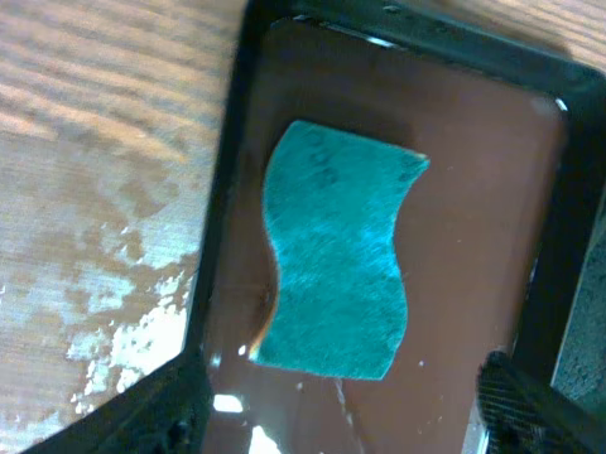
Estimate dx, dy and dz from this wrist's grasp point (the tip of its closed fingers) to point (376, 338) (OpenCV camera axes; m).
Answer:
(0.028, 0.021, 0.106)

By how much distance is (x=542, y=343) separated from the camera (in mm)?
208

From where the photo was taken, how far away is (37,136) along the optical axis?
0.202m

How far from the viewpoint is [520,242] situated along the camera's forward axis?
22.2cm

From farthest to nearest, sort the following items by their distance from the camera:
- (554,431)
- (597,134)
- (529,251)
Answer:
(529,251) → (597,134) → (554,431)

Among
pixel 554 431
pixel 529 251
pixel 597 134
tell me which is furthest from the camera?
pixel 529 251

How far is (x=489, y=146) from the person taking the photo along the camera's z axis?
0.704ft

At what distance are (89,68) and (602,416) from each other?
361mm

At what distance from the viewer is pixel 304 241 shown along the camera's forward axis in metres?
0.191

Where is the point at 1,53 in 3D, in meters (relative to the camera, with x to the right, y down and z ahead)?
(-0.133, -0.078, 0.196)

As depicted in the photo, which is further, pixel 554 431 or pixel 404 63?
pixel 404 63

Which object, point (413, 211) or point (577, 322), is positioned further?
point (577, 322)

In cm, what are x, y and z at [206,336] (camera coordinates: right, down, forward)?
(-4.8, 5.5, 21.1)

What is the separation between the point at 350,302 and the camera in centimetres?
19.7

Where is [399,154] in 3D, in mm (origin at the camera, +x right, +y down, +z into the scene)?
(45, -34, 187)

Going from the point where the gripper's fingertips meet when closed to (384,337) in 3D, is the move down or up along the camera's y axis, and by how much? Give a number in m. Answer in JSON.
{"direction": "down", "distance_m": 0.021}

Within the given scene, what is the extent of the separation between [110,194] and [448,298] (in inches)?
7.24

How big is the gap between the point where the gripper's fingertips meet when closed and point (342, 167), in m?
0.110

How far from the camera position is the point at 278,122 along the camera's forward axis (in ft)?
0.663

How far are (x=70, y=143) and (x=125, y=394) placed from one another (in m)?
0.167

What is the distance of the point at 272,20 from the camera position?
0.633 ft

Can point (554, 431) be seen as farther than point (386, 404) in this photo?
No

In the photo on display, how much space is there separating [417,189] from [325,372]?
10.5cm

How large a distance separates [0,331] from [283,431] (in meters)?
0.148

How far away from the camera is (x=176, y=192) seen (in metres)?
0.211

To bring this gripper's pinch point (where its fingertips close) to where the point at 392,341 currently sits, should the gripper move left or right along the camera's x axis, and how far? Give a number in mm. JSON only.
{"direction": "right", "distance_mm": 36}

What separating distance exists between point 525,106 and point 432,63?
5.8cm
